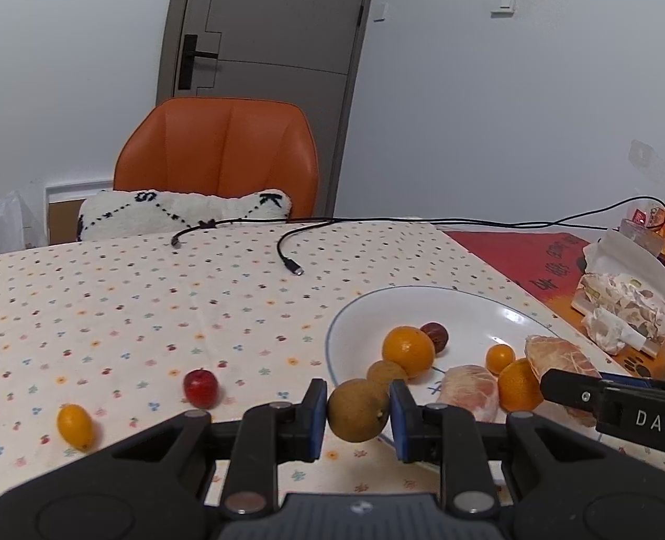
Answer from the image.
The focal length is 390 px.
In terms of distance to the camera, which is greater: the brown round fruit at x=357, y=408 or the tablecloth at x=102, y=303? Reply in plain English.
From the camera's viewpoint, the farther of the brown round fruit at x=357, y=408 and the tablecloth at x=102, y=303 is the tablecloth.
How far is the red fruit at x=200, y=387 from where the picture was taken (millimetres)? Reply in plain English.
Seen from the camera, the red fruit at x=200, y=387 lies at a depth of 229 millimetres.
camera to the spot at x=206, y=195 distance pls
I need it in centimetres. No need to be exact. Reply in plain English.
The spot at x=206, y=195 appears at a camera distance of 83 centimetres.
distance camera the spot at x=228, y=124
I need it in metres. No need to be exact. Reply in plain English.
From the viewpoint of this photo, the spot at x=228, y=124 is 0.87 metres away.
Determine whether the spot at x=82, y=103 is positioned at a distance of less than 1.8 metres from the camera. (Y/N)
Y
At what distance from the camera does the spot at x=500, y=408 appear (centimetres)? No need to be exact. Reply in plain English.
From where the picture was taken, the spot at x=500, y=408 is about 25 centimetres away.
